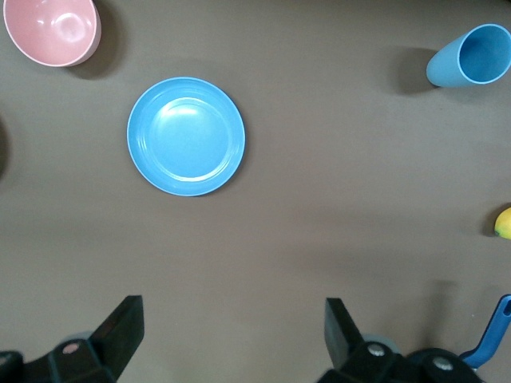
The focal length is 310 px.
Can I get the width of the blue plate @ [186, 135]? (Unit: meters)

0.201

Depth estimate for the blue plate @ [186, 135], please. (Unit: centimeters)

53.8

